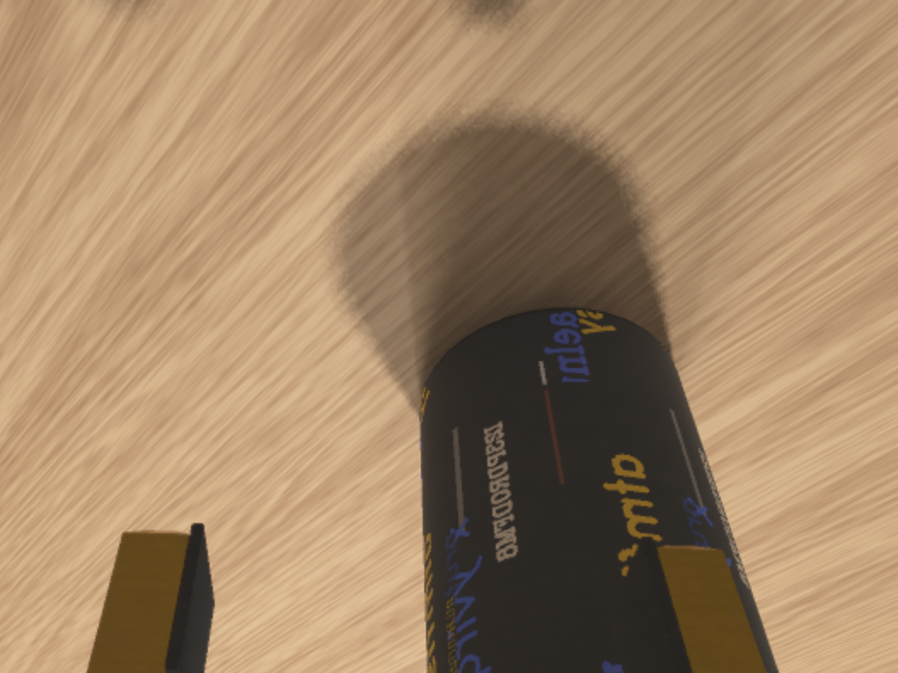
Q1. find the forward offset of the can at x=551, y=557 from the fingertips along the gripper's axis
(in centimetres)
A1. 2.8 cm.

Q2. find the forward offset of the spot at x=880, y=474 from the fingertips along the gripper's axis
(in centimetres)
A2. 10.1 cm.

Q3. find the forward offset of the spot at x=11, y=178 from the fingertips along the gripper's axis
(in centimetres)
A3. 10.3 cm.

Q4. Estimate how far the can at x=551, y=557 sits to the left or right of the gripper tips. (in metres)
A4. Right 0.027 m.

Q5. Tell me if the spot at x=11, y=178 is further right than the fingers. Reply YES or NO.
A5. NO.

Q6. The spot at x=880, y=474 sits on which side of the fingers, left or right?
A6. Right.

